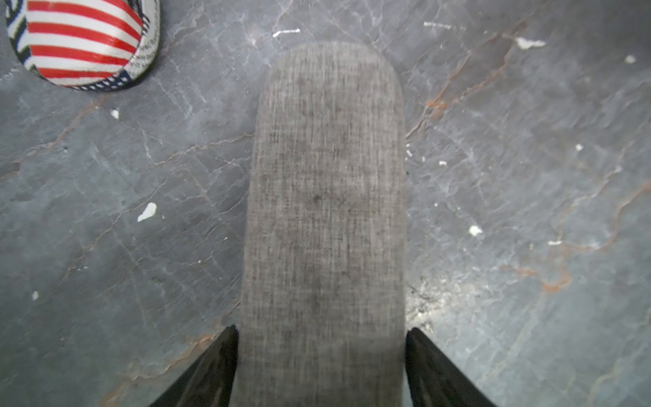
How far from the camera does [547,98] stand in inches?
4.83

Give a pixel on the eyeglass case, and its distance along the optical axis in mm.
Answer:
[324,197], 85 mm

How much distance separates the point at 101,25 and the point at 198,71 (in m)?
0.038

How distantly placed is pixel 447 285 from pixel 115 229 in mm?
168

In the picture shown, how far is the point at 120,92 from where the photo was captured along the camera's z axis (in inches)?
4.86

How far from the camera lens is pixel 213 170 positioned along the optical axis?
11.9 centimetres

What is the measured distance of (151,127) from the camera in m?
0.121

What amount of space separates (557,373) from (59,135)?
0.274 m

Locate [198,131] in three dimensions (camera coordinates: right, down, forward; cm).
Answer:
(-6.6, -3.7, 12.1)

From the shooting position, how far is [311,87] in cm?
9.2

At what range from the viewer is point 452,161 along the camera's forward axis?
11.9cm

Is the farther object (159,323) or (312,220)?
(159,323)

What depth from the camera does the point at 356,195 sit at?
0.086 metres

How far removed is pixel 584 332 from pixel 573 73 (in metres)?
0.126

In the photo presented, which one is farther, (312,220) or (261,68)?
(261,68)

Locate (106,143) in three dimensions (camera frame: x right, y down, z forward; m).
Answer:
(-0.115, -0.031, 0.120)

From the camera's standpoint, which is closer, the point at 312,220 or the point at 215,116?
the point at 312,220

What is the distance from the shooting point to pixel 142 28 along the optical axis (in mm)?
106
